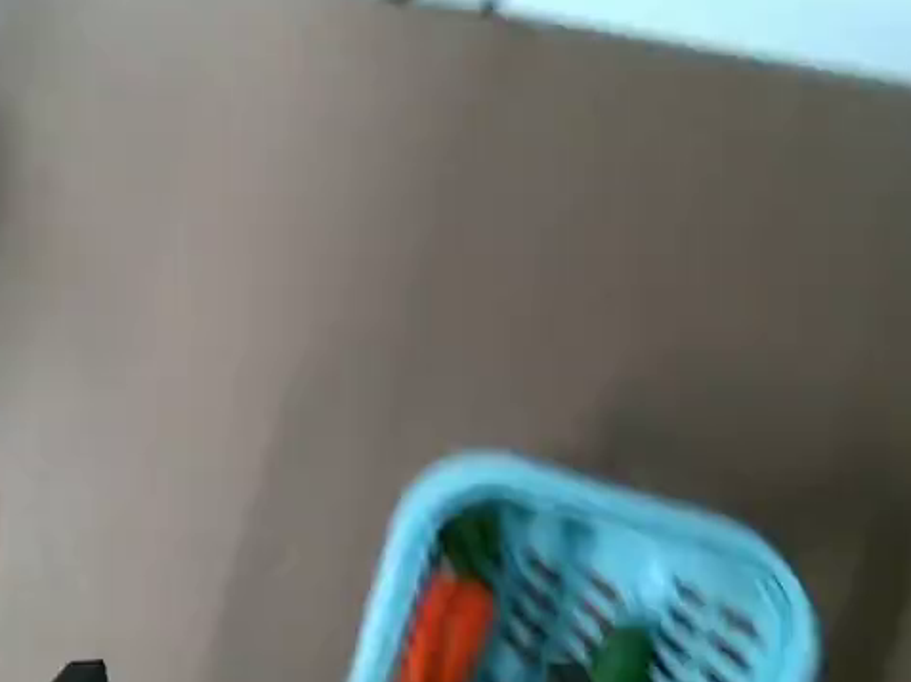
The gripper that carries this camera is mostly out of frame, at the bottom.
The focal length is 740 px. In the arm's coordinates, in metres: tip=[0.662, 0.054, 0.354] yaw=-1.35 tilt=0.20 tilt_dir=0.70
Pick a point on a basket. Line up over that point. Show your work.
Basket: pixel (738, 644)
Spot straight below the gripper: (396, 550)
Error right in the image: about 0.172 m
Error up in the image: about -0.054 m
Image right, in the arm's axes = (cos(yaw), sin(yaw)) = (cos(-1.35), sin(-1.35)) = (0.219, -0.976)
Image up, in the arm's axes = (-sin(yaw), cos(yaw)) = (0.976, 0.219)
Move = error right * image right + error up * image up = 0.172 * (0.219, -0.976) + (-0.054) * (0.976, 0.219) = (-0.015, -0.180) m
Target = tip + move = (0.662, 0.054) + (-0.015, -0.180) = (0.647, -0.126) m
Distance to move = sqrt((-0.015)^2 + (-0.180)^2) = 0.181 m
Lined up before moving (within 0.02 m)? 0.181 >= 0.02, so no
